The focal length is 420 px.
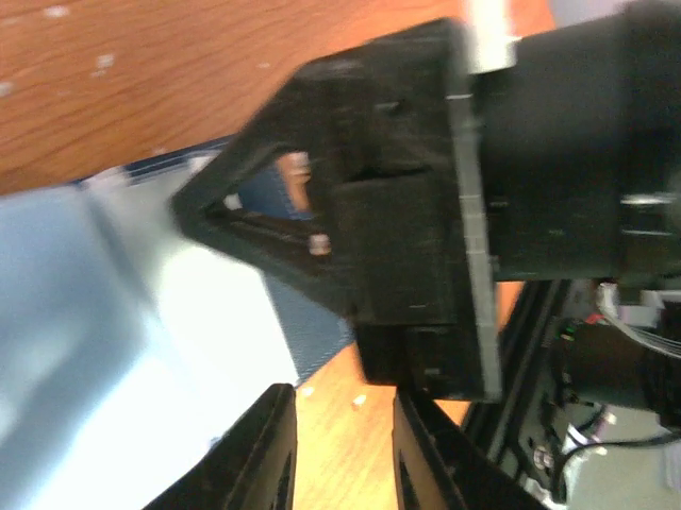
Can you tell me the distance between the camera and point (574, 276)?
0.288 ft

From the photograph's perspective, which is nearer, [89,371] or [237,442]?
[237,442]

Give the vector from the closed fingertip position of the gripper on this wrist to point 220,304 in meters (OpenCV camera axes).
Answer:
(-0.045, -0.017, 0.063)

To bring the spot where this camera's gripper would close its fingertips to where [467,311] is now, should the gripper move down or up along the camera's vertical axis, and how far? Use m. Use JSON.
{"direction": "up", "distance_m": 0.026}

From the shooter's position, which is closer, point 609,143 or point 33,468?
point 609,143

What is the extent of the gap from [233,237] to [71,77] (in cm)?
7.4

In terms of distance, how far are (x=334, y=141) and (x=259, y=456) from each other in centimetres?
5.6

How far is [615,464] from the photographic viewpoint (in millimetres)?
417

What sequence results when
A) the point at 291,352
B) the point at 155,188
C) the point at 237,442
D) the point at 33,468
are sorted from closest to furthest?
1. the point at 237,442
2. the point at 33,468
3. the point at 155,188
4. the point at 291,352

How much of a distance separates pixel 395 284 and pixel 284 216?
4.47 inches

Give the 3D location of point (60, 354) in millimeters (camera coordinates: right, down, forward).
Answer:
(-83, 29, 123)

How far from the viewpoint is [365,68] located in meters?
0.06

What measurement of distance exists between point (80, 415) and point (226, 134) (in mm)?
110

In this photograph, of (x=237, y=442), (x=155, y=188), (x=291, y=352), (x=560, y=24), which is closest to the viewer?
(x=237, y=442)

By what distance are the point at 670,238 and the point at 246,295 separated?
13.4 cm

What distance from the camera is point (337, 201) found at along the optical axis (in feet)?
0.24

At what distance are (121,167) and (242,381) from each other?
89 millimetres

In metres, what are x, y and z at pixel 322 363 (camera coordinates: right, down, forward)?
(-0.006, 0.048, 0.187)

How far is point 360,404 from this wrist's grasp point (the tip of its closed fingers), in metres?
0.11

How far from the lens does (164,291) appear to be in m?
0.14

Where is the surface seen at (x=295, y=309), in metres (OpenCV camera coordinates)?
(-0.018, 0.023, 0.180)

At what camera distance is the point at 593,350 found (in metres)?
0.31

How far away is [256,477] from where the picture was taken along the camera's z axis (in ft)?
0.20

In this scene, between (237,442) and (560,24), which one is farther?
(560,24)

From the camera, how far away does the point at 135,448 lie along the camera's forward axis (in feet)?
0.44

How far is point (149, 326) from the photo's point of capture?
0.14 metres

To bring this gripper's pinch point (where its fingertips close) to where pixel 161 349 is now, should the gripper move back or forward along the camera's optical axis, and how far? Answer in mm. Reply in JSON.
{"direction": "forward", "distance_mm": 47}
